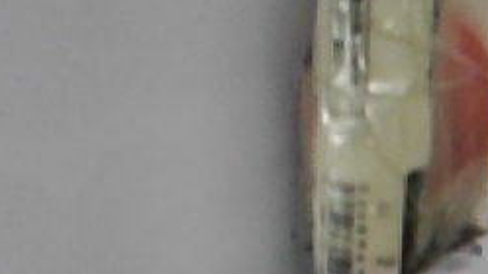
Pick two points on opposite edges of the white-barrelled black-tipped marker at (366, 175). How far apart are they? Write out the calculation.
True size ≈ 1.6 cm
Opposite edges: (309, 172), (425, 179)
Apparent size = √((425 − 309)² + (179 − 172)²) = 116 px
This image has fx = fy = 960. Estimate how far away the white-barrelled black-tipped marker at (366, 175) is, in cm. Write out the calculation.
Depth = focal length × true size ÷ apparent size = 960 × 1.6 ÷ 116 = 13.2 cm
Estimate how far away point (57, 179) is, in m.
0.148
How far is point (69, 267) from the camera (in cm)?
15.2
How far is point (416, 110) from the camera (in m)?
0.130
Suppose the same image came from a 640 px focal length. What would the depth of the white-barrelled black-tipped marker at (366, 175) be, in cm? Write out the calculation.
Depth = focal length × true size ÷ apparent size = 640 × 1.6 ÷ 116 = 8.8 cm
